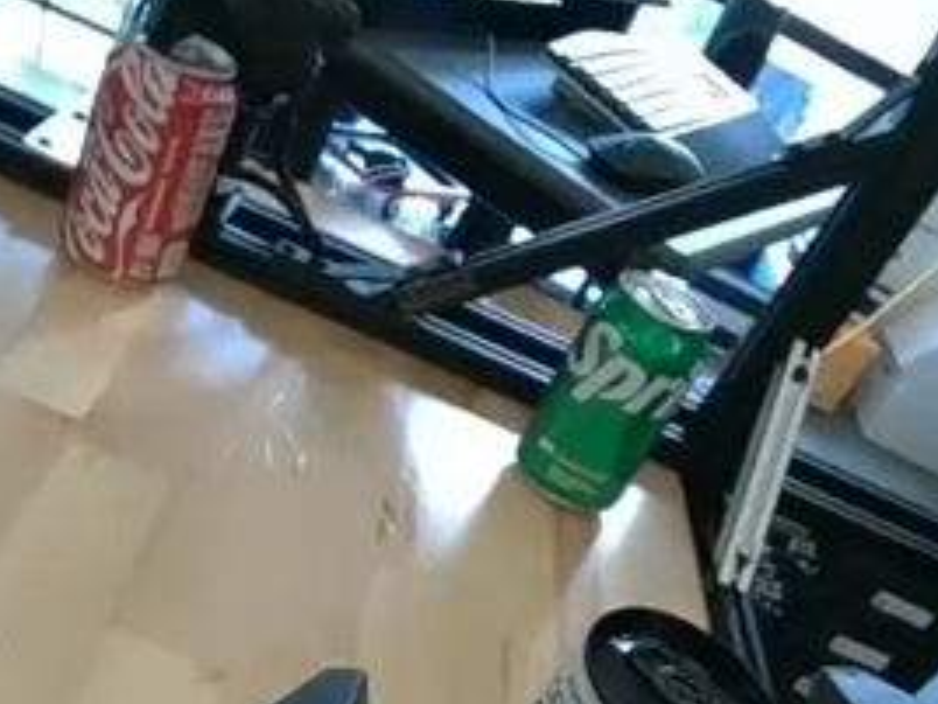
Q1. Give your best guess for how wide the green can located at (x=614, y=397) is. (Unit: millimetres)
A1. Side to side, the width of the green can located at (x=614, y=397) is about 60 mm.

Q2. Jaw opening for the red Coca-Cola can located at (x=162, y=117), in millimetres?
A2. Width-wise, the red Coca-Cola can located at (x=162, y=117) comes in at 64 mm.

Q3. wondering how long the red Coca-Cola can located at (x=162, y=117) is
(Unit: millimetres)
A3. Based on the photo, the length of the red Coca-Cola can located at (x=162, y=117) is estimated at 129 mm.

